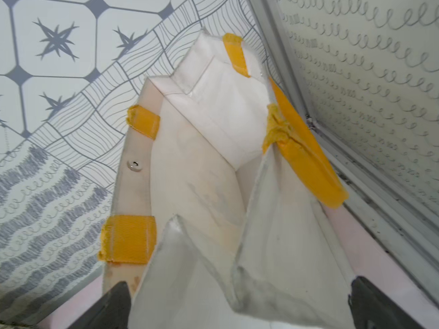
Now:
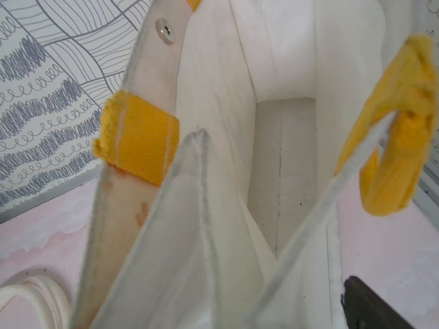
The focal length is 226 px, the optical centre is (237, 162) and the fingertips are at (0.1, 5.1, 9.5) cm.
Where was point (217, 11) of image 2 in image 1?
[174, 129]
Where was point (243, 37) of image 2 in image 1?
[204, 133]
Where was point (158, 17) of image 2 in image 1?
[128, 158]
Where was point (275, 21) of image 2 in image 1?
[218, 114]
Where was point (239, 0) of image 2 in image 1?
[189, 113]
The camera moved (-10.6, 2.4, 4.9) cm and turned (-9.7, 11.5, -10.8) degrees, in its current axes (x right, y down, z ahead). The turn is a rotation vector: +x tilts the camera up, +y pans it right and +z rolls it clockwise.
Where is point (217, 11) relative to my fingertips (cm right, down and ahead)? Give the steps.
In image 1: (174, 129)
Lens distortion: small
Without the rotation = (174, 129) rotated by (9.7, -11.5, 10.8) degrees = (130, 67)
Shift in x = 130 - 217 = -87 px
Pixels from centre = 130 - 237 = -107 px
Depth = (focal length * move right - pixels from centre * move ahead) / shift = (226 * (-10.6) - (-107) * 4.9) / (-87) = (-2395.6 - (-524.3)) / (-87) = -1871.3 / (-87) = 21.5 cm
Right of the camera ≈ -1.9 cm
Down from the camera ≈ -13.4 cm
From the fingertips = (right, down, depth) - fingertips = (-1.9, -13.4, 21.5) - (0.1, 5.1, 9.5) = (-2.0, -18.5, 12.0) cm
Would the fingertips close on that exact spot? no
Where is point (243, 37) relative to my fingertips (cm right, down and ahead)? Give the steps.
In image 1: (204, 133)
Lens distortion: small
Without the rotation = (204, 133) rotated by (9.7, -11.5, 10.8) degrees = (164, 80)
Shift in x = 164 - 243 = -79 px
Pixels from centre = 164 - 237 = -73 px
Depth = (focal length * move right - pixels from centre * move ahead) / shift = (226 * (-10.6) - (-73) * 4.9) / (-79) = (-2395.6 - (-357.7)) / (-79) = -2037.9 / (-79) = 25.8 cm
Right of the camera ≈ 0.7 cm
Down from the camera ≈ -13.3 cm
From the fingertips = (right, down, depth) - fingertips = (0.7, -13.3, 25.8) - (0.1, 5.1, 9.5) = (0.6, -18.4, 16.3) cm
Would the fingertips close on that exact spot? no
